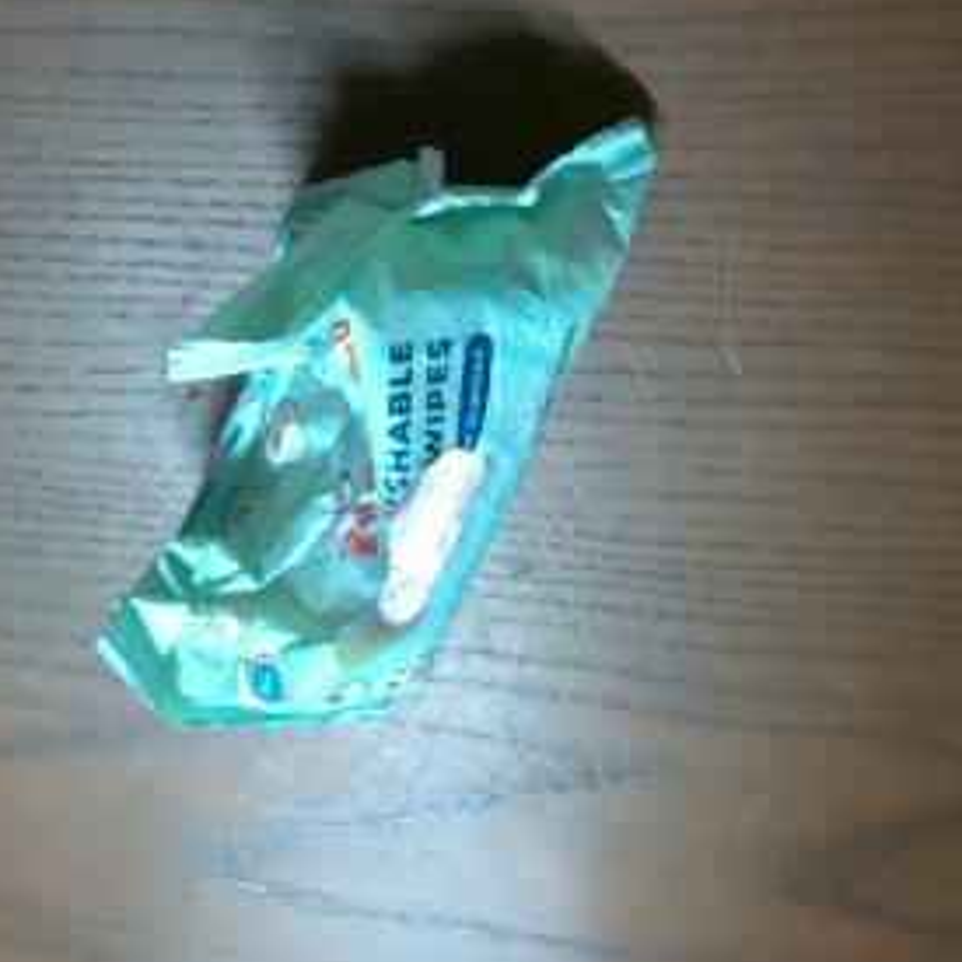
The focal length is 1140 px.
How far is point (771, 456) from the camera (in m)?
0.21
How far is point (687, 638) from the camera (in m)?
0.23
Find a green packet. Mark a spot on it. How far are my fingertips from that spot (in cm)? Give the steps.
Where the fingertips would meet: at (392, 773), depth ≈ 9.5 cm
Green packet: at (400, 330), depth ≈ 15.5 cm
Ahead = object depth - fingertip depth = 15.5 - 9.5 = 6.0 cm
Right of the fingertips ≈ 0.1 cm
Down from the fingertips ≈ -3.8 cm
Total distance = √(ahead² + right² + down²) = √(6.0² + 0.1² + (-3.8)²) = 7.1 cm
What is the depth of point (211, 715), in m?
0.20
